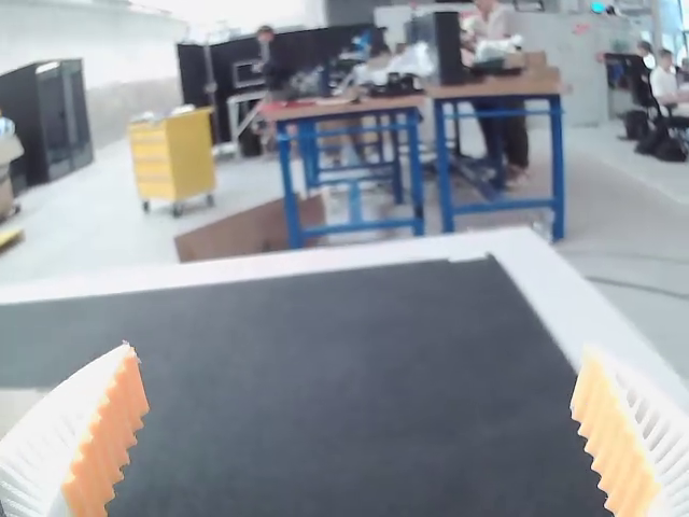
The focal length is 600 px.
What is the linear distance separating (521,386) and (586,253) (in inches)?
114.50

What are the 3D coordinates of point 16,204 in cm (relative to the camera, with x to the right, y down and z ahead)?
(-386.5, -77.5, 574.4)

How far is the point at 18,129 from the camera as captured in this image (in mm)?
6158

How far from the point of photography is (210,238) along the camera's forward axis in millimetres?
3051

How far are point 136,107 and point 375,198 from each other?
509.8cm

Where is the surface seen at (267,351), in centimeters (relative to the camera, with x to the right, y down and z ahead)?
(-10.8, 10.2, 74.8)

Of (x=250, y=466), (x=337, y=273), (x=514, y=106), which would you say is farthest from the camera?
(x=514, y=106)

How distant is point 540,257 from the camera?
980 millimetres

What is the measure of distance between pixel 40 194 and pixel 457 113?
5.78 metres

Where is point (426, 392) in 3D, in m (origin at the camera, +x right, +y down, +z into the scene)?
(0.079, 0.129, 0.617)

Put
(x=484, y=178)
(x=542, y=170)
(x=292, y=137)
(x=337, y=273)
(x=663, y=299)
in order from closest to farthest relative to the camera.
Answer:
(x=337, y=273) → (x=663, y=299) → (x=292, y=137) → (x=484, y=178) → (x=542, y=170)

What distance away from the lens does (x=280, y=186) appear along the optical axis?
5381 millimetres

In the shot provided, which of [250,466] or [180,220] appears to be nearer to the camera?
[250,466]

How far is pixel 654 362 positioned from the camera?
0.61m

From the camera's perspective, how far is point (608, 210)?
13.259ft

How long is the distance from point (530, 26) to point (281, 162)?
5041 mm

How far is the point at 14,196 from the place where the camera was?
6.26 meters

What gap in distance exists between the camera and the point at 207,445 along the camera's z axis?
1.826ft

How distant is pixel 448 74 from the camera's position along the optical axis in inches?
112.86

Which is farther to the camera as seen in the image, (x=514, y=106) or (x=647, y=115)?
(x=647, y=115)

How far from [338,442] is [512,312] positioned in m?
0.34

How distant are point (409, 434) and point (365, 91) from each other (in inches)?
105.53

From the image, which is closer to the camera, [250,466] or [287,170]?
[250,466]
